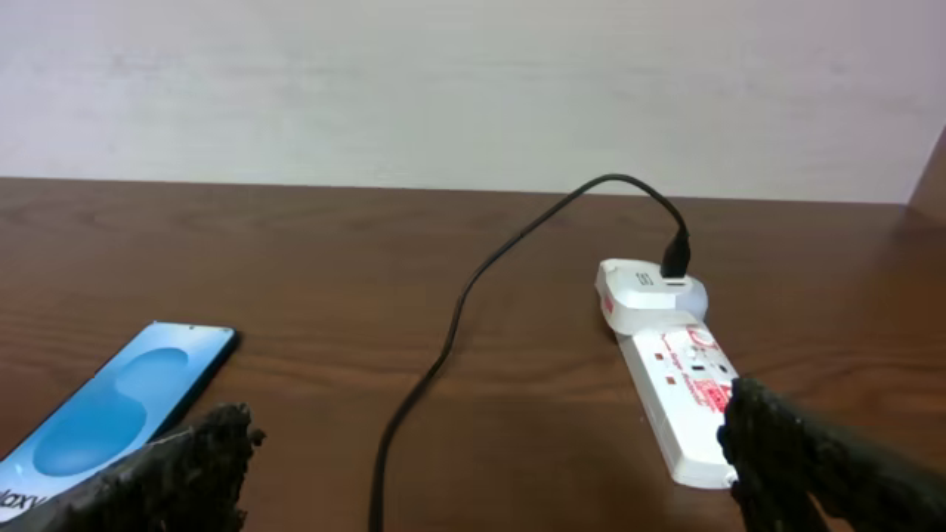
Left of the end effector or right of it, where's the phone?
Left.

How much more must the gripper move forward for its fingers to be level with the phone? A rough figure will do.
The phone: 16 centimetres.

